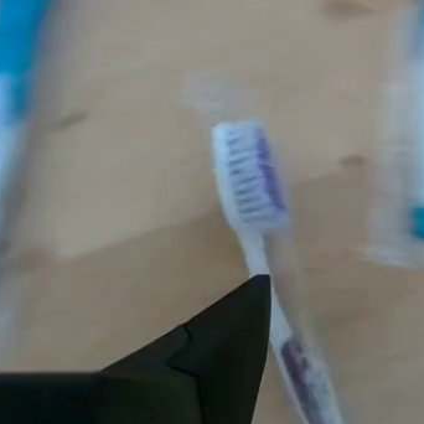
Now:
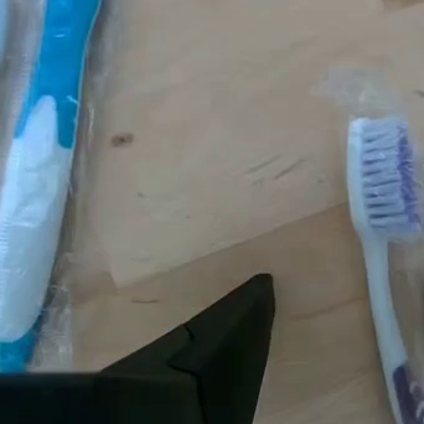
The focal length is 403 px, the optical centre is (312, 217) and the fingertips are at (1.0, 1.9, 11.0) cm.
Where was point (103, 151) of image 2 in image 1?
[46, 132]
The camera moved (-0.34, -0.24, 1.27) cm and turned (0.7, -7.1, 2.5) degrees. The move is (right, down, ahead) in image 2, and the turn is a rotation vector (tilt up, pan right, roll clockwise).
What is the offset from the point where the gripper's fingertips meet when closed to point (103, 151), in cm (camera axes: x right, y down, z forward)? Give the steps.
In image 1: (46, 132)
Lens distortion: small, but the point shifts too little to triangulate reliably
Depth ≈ 10.4 cm
Right of the camera = (x − centre x) × depth / focal length = (103 − 312) × 10.4 / 403 = -5.4 cm
Down from the camera = (y − centre y) × depth / focal length = (151 − 217) × 10.4 / 403 = -1.7 cm
From the fingertips = (right, down, depth) − fingertips = (-5.4, -1.7, 10.4) − (1.0, 1.9, 11.0) = (-6.4, -3.6, -0.6) cm
Is that point where the fingertips would close? no
